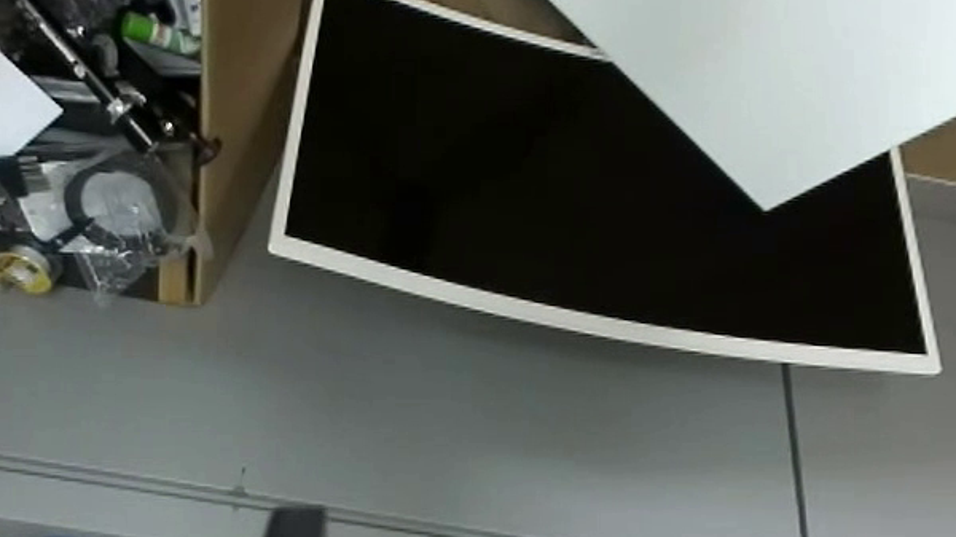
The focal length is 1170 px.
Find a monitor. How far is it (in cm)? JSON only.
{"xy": [579, 196], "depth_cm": 129.2}
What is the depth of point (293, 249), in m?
1.143
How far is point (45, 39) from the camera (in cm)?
105.3
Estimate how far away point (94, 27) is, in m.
1.120
